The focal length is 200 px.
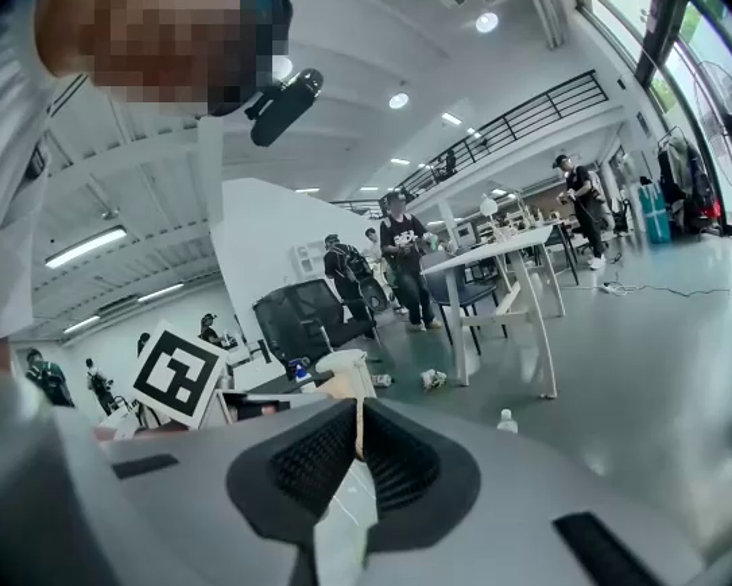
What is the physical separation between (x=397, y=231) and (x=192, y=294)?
4685mm

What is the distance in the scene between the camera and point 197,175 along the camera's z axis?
1.744m

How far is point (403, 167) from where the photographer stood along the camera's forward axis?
21.743 feet

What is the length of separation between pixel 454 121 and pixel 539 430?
714.6 centimetres

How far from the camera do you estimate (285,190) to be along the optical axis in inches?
149.24

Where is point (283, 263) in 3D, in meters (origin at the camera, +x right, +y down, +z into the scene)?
(-1.468, -0.538, 3.483)

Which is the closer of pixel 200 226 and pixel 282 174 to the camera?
pixel 200 226

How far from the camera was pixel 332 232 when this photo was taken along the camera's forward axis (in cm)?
424.6

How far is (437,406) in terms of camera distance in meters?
0.992

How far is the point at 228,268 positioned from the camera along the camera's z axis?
253.7 cm

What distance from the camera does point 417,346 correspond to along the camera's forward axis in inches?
74.85

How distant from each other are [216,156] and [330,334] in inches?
74.97

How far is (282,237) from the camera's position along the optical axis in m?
3.557

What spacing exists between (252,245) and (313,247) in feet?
3.771

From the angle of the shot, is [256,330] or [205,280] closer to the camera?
[256,330]

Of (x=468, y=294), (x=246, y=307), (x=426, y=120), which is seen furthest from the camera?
(x=426, y=120)

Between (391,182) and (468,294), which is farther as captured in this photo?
(391,182)

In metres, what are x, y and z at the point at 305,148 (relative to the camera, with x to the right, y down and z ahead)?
(-1.905, -4.576, 5.581)

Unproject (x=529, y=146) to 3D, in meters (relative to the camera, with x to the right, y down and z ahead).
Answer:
(3.528, -3.241, 3.179)

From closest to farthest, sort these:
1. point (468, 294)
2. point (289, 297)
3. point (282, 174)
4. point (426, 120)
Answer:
point (468, 294) → point (289, 297) → point (426, 120) → point (282, 174)

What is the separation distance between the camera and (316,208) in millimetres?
4137

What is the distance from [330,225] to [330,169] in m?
4.446

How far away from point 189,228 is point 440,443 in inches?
153.44
